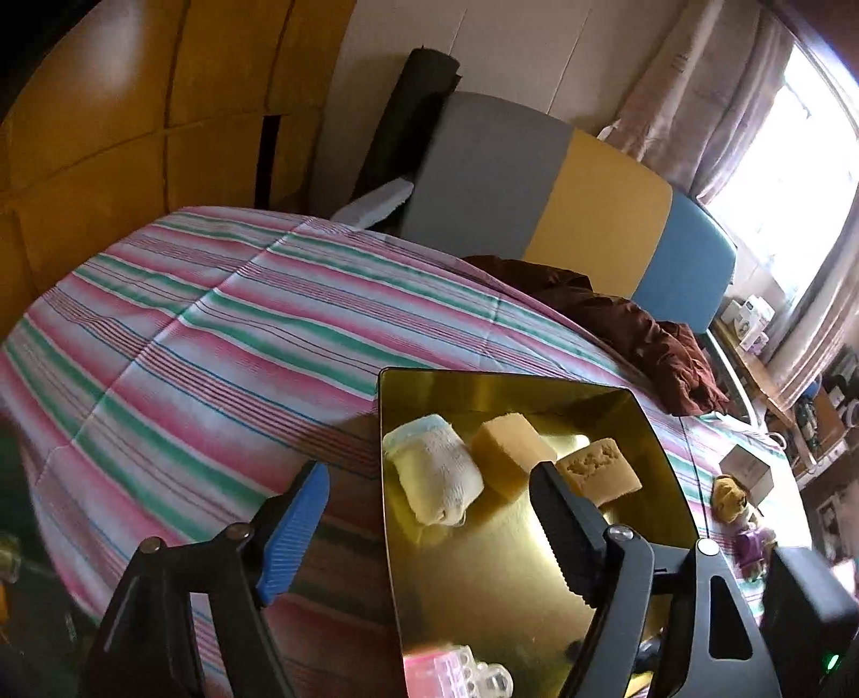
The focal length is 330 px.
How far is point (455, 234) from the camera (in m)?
0.915
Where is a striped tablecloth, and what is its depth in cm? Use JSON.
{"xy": [215, 333], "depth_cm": 28.5}
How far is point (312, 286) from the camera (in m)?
0.374
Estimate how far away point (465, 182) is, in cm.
82.8
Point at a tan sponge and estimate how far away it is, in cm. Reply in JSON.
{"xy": [602, 470], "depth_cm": 25.5}
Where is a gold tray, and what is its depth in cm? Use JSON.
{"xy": [657, 501], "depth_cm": 25.5}
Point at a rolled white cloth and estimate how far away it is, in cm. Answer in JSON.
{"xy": [435, 475], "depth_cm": 21.0}
